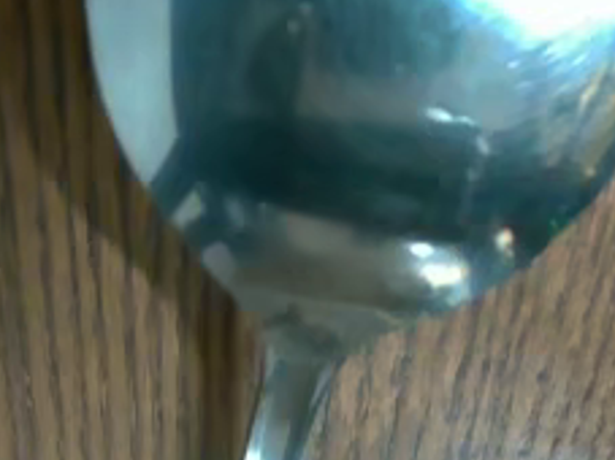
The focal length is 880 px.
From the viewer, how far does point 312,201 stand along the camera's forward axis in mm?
68

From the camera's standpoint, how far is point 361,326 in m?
0.074

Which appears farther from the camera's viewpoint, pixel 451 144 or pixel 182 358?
pixel 182 358

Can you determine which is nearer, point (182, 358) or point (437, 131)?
point (437, 131)

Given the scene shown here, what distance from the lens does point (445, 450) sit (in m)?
0.092

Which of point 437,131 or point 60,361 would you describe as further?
point 60,361

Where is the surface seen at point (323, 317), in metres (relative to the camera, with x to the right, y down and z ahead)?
(0.001, 0.007, 0.074)

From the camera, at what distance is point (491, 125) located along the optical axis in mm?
66

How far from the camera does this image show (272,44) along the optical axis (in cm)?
6.4

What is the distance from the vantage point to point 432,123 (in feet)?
0.215

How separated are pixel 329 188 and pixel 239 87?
10 millimetres

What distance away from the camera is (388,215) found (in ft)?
0.223

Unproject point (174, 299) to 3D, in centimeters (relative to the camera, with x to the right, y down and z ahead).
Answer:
(-1.3, 0.7, 8.3)

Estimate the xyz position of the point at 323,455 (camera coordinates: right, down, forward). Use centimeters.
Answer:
(0.2, 2.4, 9.2)

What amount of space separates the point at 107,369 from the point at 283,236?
0.029 meters

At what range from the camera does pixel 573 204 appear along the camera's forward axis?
2.83 inches

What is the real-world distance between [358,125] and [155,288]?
28mm

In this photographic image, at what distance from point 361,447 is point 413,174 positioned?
3.7 cm

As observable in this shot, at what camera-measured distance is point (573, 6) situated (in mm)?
64

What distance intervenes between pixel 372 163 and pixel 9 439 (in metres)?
0.052
